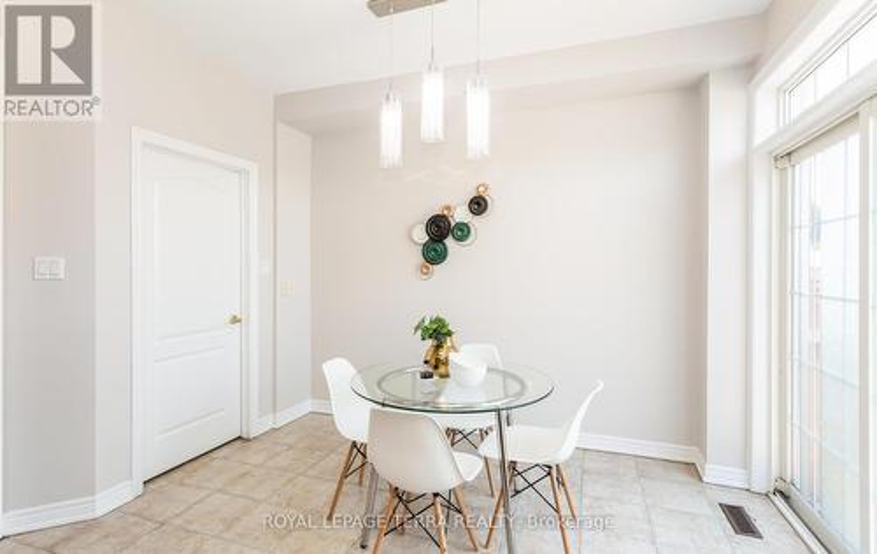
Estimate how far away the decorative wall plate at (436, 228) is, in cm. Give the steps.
Endpoints: (438, 213), (438, 241)
Physical size ≈ 21.6 cm
Size in the image = 241 - 213 = 28 px
Focal length ≈ 420 px
Depth = focal length · physical size / size in the image = 420 · 21.6 / 28 = 324.0 cm
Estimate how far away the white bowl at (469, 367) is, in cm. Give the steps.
Endpoints: (450, 368), (488, 368)
Physical size ≈ 18.8 cm
Size in the image = 488 - 450 = 38 px
Depth = focal length · physical size / size in the image = 420 · 18.8 / 38 = 207.8 cm
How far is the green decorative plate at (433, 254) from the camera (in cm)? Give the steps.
Endpoints: (421, 252), (448, 252)
Physical size ≈ 21.5 cm
Size in the image = 448 - 421 = 27 px
Depth = focal length · physical size / size in the image = 420 · 21.5 / 27 = 334.4 cm
